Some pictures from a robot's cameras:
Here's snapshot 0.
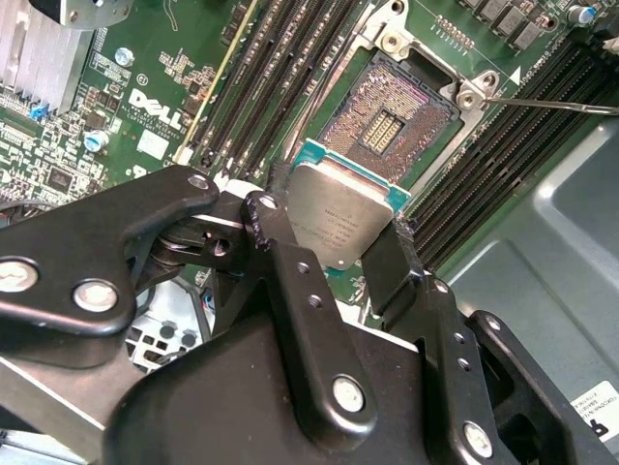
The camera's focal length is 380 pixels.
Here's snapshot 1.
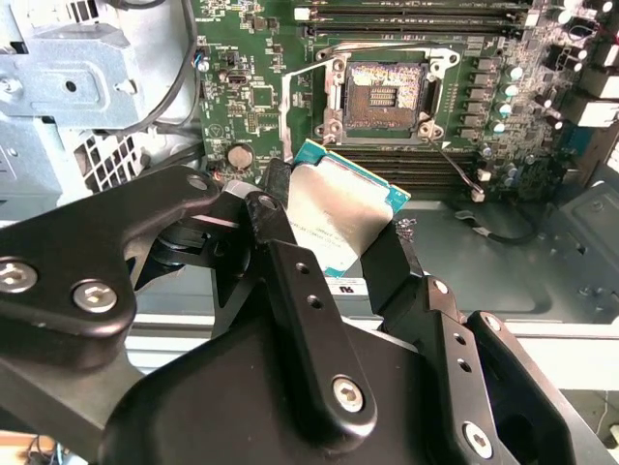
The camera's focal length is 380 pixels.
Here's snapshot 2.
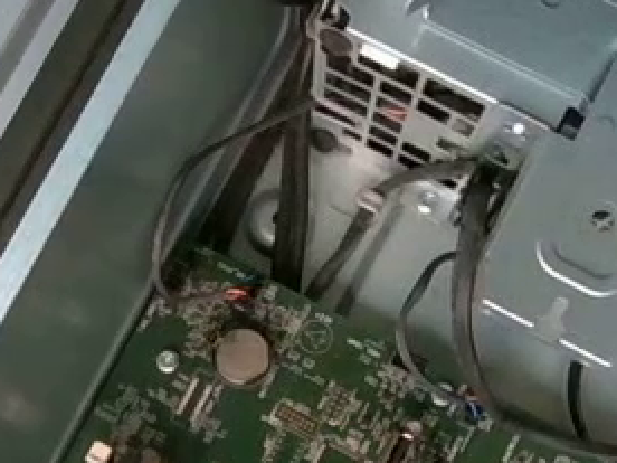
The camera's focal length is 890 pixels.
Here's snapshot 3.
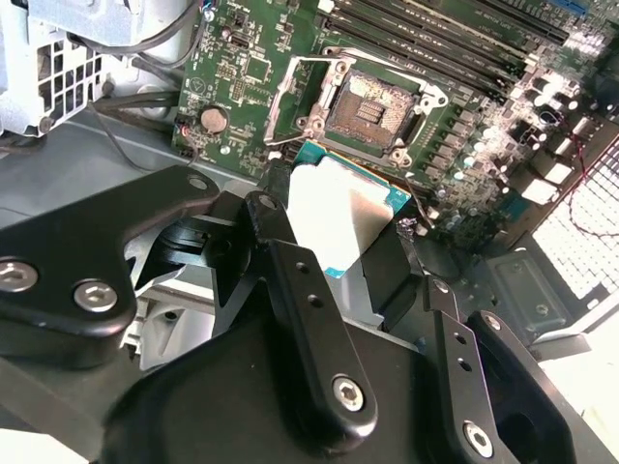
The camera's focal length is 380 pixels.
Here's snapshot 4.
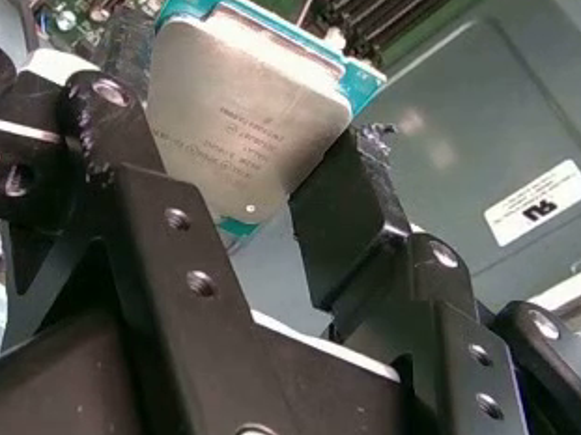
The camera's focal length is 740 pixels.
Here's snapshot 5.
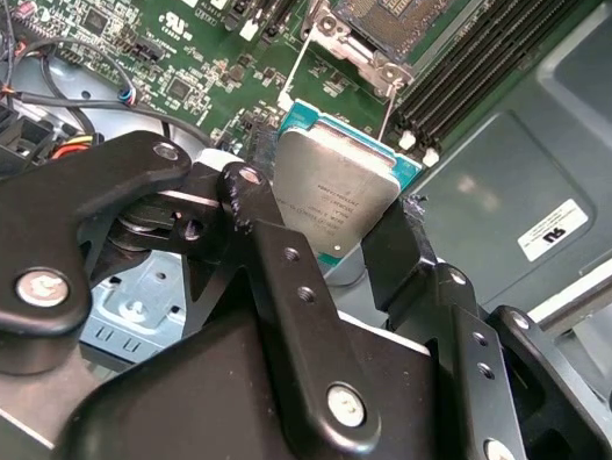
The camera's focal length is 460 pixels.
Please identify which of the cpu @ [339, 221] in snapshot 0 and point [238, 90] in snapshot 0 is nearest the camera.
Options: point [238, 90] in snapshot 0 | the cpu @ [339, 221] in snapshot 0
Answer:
the cpu @ [339, 221] in snapshot 0
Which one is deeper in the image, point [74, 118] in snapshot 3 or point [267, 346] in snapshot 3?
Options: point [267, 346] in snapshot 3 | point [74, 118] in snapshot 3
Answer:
point [74, 118] in snapshot 3
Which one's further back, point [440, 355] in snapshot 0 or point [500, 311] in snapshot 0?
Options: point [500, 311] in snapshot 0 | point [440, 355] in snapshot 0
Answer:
point [500, 311] in snapshot 0
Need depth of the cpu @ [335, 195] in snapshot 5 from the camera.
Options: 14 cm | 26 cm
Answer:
14 cm
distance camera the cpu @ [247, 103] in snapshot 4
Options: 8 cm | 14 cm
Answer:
14 cm
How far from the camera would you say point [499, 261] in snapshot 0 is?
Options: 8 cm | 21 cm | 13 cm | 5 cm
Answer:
21 cm
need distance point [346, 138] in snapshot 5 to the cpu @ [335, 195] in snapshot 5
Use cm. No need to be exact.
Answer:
2 cm
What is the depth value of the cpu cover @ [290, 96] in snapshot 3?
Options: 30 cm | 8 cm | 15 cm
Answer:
30 cm
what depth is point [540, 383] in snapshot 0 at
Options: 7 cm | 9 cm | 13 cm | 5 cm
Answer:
9 cm
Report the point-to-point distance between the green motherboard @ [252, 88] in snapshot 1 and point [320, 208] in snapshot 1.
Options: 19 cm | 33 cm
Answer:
19 cm
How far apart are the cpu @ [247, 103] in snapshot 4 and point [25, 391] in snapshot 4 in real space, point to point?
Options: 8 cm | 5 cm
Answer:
8 cm
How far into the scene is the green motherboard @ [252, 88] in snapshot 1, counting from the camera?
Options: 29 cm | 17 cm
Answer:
29 cm
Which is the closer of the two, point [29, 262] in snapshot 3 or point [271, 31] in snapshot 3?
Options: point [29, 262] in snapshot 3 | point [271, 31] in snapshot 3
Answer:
point [29, 262] in snapshot 3
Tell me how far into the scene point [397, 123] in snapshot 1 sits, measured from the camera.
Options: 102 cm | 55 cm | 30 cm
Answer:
30 cm
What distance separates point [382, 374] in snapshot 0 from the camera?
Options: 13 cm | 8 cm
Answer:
8 cm
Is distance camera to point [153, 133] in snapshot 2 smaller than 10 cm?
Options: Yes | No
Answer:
No
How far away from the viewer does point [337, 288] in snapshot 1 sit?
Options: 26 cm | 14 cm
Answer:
26 cm
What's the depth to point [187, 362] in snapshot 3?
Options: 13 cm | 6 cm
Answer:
6 cm
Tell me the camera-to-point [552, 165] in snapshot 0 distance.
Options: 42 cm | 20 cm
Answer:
20 cm
